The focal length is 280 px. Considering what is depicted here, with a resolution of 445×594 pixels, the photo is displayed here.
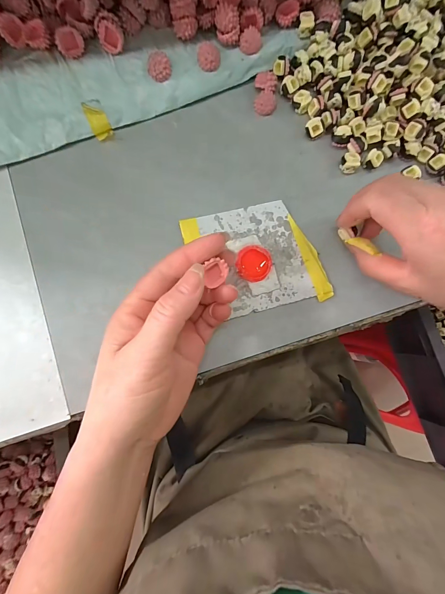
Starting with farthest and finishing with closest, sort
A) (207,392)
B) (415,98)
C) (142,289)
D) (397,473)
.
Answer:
1. (207,392)
2. (415,98)
3. (397,473)
4. (142,289)

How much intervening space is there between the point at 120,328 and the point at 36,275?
106mm

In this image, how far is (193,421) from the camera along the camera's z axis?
336 millimetres

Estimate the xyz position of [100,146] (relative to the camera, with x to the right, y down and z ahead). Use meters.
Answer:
(-0.104, -0.127, 0.241)

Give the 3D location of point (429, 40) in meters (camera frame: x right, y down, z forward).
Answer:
(0.172, -0.213, 0.237)

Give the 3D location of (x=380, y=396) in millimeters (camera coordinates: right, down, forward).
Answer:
(569, 357, 1026)

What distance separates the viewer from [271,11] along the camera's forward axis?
0.243 meters

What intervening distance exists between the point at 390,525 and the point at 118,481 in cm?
17.0

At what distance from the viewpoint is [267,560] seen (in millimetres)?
155

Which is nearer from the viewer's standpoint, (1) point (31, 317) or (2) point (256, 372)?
(1) point (31, 317)

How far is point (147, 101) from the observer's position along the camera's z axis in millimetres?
244

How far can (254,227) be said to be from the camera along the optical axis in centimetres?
24.6

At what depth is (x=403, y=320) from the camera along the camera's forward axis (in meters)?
0.505

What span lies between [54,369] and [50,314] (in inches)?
1.69

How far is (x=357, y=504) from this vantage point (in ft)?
0.628

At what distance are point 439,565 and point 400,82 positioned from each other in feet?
1.142

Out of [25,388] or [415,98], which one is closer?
[25,388]

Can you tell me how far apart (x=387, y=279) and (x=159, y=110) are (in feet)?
0.772

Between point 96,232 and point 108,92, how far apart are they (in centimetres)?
11.8

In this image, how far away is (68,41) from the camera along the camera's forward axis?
22.3cm

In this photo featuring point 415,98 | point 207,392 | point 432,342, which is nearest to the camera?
point 415,98

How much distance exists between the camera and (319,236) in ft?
0.823

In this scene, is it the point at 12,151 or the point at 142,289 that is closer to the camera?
the point at 142,289
